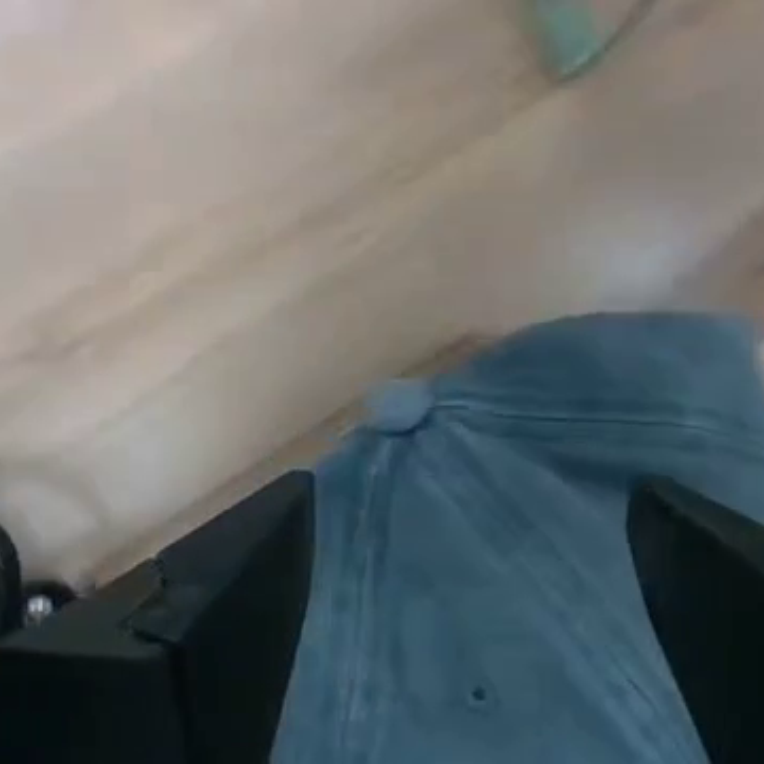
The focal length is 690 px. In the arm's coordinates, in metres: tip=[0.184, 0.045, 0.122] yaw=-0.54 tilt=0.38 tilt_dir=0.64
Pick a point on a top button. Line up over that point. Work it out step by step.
Top button: pixel (404, 400)
Where the gripper would land: (417, 470)
Offset right in the image ≈ -0.001 m
Offset up in the image ≈ 0.016 m
Image right, in the arm's axes = (cos(yaw), sin(yaw)) = (cos(-0.54), sin(-0.54)) = (0.858, -0.514)
Image up, in the arm's axes = (-sin(yaw), cos(yaw)) = (0.514, 0.858)
Move = offset right × image right + offset up × image up = -0.001 × (0.858, -0.514) + 0.016 × (0.514, 0.858) = (0.007, 0.014) m
New position = tip + move = (0.184, 0.045) + (0.007, 0.014) = (0.191, 0.059) m
Distance to move = √(0.007² + 0.014²) = 0.016 m
Lined up before the move (within 0.02 m)? 0.016 < 0.02, so yes
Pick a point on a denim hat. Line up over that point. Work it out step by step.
Denim hat: pixel (478, 654)
Where the gripper would land: (417, 470)
Offset right in the image ≈ 0.013 m
Offset up in the image ≈ -0.041 m
Image right, in the arm's axes = (cos(yaw), sin(yaw)) = (cos(-0.54), sin(-0.54)) = (0.858, -0.514)
Image up, in the arm's axes = (-sin(yaw), cos(yaw)) = (0.514, 0.858)
Move = offset right × image right + offset up × image up = 0.013 × (0.858, -0.514) + (-0.041) × (0.514, 0.858) = (-0.010, -0.042) m
New position = tip + move = (0.184, 0.045) + (-0.010, -0.042) = (0.174, 0.003) m
Distance to move = √((-0.010)² + (-0.042)²) = 0.043 m
Lined up before the move (within 0.02 m)? 0.043 ≥ 0.02, so no
